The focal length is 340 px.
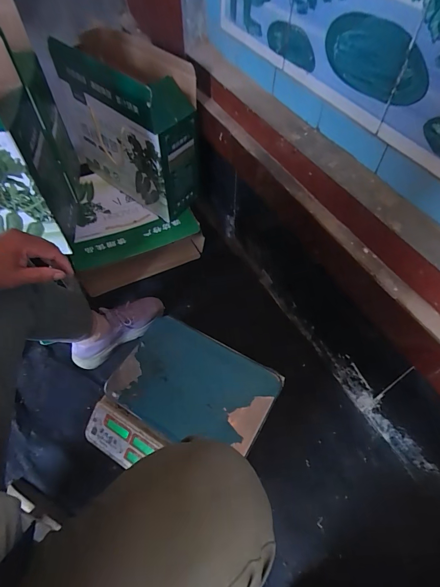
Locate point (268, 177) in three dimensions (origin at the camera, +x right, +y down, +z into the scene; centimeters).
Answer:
(9.9, -23.5, 68.1)

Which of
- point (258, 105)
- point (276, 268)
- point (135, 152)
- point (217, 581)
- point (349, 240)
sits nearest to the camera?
point (217, 581)

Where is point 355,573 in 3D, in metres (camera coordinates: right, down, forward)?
(0.243, 0.504, 0.605)

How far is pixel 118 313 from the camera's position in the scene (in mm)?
792

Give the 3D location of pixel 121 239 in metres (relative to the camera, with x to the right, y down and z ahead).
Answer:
(-0.257, -0.141, 0.874)

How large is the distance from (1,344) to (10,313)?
41mm

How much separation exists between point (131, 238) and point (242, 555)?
29.67 inches

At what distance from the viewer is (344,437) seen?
73.7 centimetres

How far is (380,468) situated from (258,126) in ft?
2.40

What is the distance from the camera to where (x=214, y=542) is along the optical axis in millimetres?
259

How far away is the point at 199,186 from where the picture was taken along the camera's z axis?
90.1 cm

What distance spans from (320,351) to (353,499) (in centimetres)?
31.3

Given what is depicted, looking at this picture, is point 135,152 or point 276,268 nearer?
point 135,152

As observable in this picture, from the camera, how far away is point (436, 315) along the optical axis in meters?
0.46

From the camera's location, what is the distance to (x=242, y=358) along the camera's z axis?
2.380ft

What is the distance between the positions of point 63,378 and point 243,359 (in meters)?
0.43

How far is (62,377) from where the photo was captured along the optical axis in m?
0.79

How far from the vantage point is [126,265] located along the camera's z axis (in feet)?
3.21

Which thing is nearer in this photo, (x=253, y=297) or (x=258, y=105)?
(x=258, y=105)

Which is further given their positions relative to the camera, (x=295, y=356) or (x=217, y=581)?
(x=295, y=356)

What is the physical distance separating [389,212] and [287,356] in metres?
0.46

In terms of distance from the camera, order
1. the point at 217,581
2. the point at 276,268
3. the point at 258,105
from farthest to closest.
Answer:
the point at 276,268, the point at 258,105, the point at 217,581

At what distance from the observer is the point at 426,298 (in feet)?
1.54
